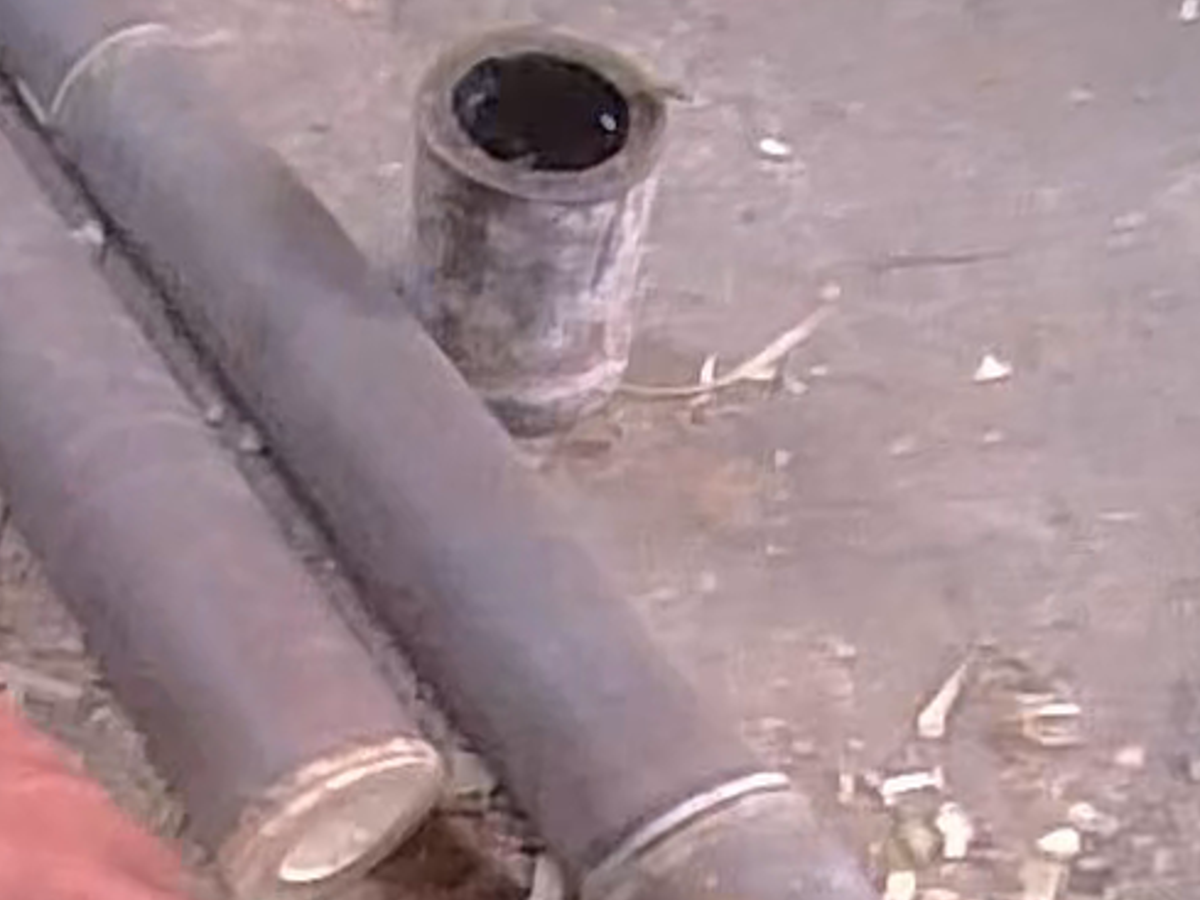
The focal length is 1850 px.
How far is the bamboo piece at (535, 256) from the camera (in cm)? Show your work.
Opposite edges: (572, 39), (512, 429)
True span ≈ 16.2 cm
Apparent span = √((572 − 512)² + (429 − 39)²) = 395 px
Depth = focal length × true span ÷ apparent span = 1850 × 16.2 ÷ 395 = 75.9 cm
